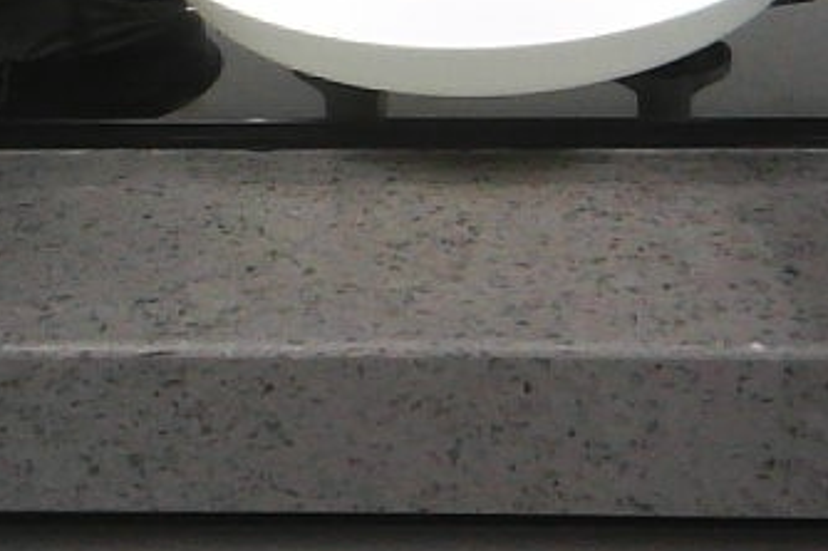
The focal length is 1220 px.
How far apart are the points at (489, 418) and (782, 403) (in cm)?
5.6
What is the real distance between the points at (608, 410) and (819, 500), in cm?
4.8
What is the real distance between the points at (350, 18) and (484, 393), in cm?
10.4
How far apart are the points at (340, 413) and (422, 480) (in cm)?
2.2
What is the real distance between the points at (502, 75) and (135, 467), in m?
0.109
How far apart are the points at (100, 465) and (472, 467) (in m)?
0.074
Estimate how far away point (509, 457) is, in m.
0.240
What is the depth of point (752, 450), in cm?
23.9
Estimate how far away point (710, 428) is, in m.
0.237
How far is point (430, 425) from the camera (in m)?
0.238
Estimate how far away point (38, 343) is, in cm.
23.4
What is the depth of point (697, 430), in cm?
23.7
